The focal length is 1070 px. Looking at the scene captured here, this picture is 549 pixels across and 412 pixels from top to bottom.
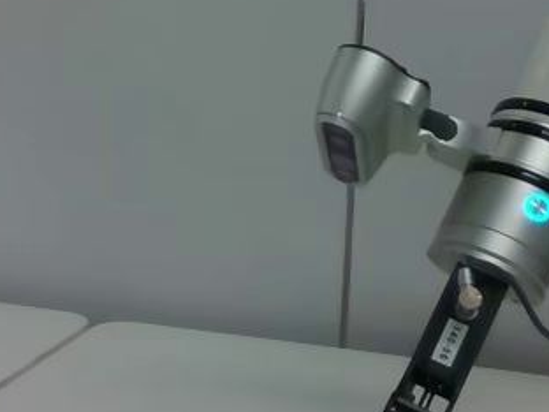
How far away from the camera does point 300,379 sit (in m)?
0.76

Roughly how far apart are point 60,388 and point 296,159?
0.26 m

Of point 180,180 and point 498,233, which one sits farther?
point 180,180

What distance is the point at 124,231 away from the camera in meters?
0.88

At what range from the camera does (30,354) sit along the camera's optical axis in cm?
77.5

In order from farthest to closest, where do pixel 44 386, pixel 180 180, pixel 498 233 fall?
pixel 180 180, pixel 44 386, pixel 498 233

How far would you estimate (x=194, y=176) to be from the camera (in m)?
0.86

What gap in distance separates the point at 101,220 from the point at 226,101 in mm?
149

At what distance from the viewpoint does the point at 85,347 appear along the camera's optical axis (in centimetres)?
79.6

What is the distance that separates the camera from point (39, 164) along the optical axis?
0.89m

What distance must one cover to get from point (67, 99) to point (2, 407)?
29.0cm

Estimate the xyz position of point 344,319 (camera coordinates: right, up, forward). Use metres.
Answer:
(0.054, -0.089, 0.854)

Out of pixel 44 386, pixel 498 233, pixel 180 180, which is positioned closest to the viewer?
pixel 498 233

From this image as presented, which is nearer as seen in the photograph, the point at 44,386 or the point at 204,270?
the point at 44,386

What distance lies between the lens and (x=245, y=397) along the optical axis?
72.0 cm

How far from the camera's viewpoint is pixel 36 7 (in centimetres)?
86.0

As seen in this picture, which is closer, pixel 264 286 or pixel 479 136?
pixel 479 136

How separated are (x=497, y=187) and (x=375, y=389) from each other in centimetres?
29.4

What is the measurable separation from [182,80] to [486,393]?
32.6 cm

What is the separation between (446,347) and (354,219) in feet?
1.22

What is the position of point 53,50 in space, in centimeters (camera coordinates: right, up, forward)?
(-18.0, 12.8, 86.4)

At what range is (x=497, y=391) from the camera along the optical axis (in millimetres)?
762

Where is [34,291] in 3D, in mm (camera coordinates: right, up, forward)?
(-206, -74, 909)
